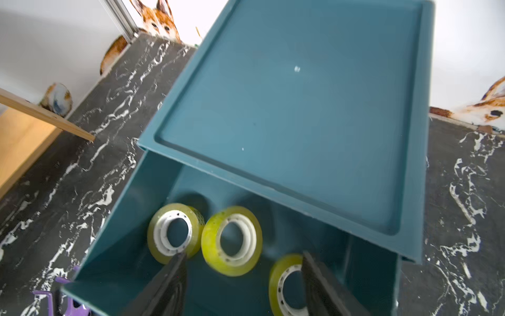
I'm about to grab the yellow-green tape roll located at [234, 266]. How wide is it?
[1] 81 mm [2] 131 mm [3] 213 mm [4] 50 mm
4
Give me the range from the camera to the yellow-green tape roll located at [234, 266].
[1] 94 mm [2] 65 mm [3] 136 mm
3
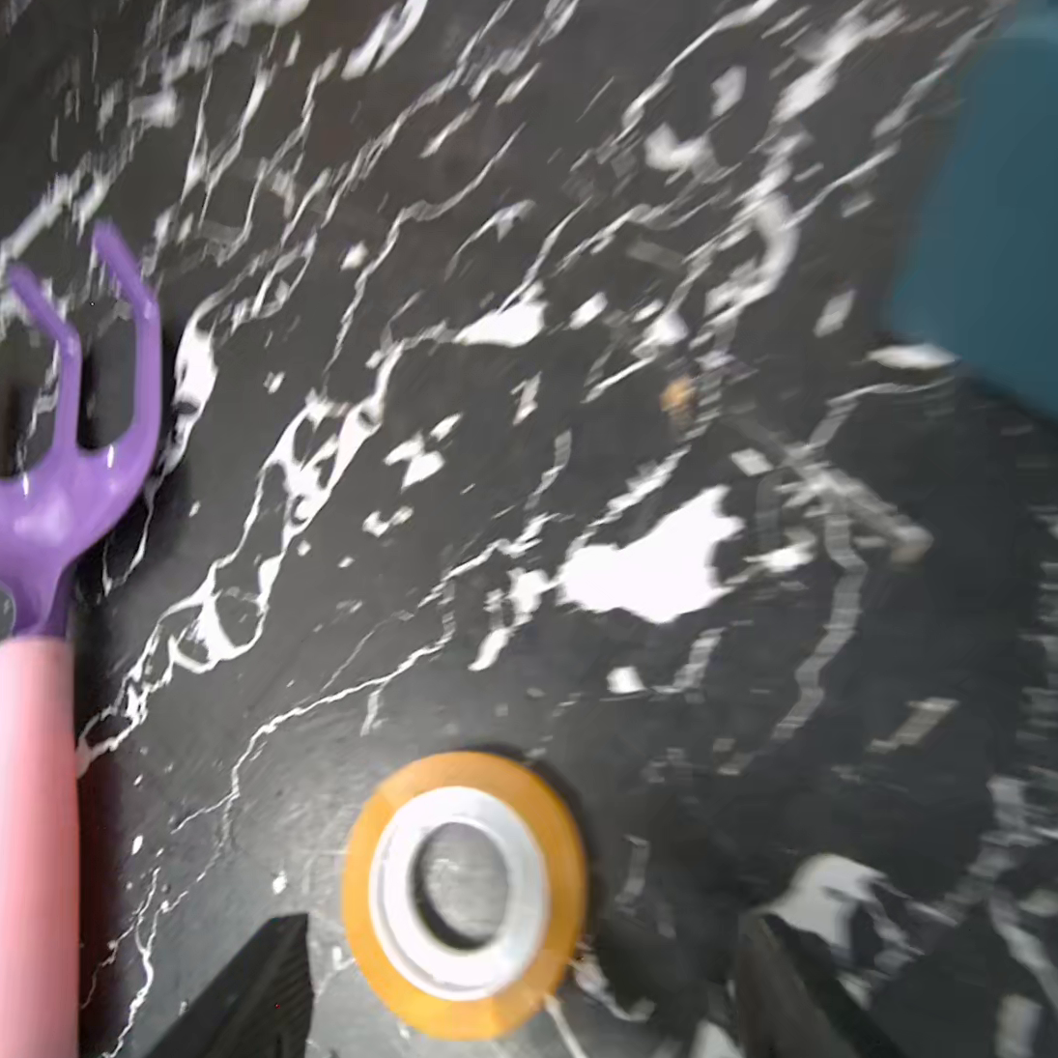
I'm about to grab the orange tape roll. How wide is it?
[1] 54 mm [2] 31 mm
1
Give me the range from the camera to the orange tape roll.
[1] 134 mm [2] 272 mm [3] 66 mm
1
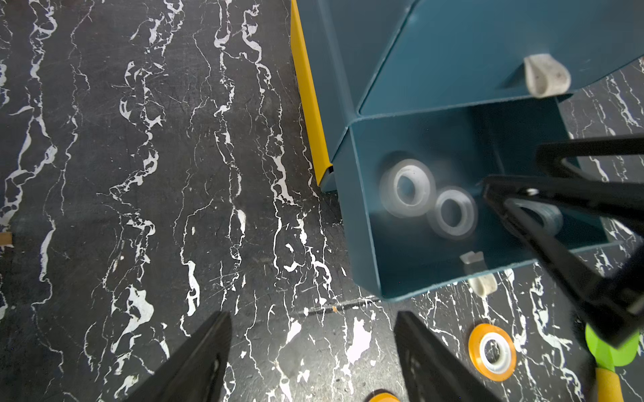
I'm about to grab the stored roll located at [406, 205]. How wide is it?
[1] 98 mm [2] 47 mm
2
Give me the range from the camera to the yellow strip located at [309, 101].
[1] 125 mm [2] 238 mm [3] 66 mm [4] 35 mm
2
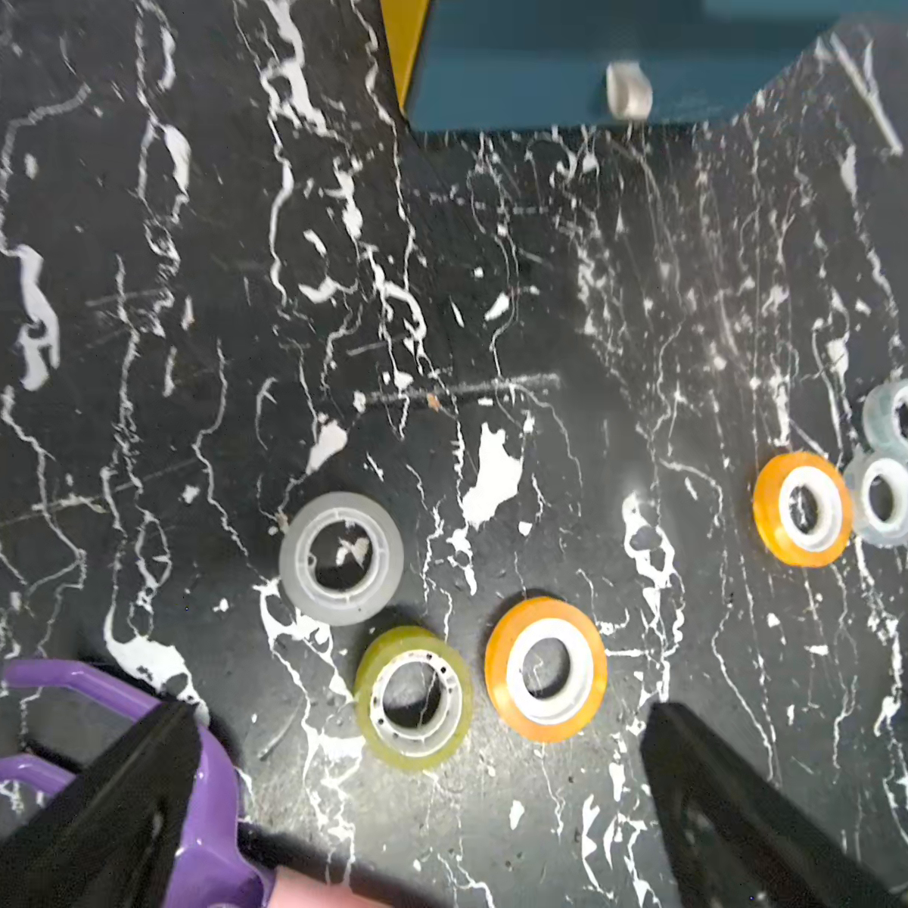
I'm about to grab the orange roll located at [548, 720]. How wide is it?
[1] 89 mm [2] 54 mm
2
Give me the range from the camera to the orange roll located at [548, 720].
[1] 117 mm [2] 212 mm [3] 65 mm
2
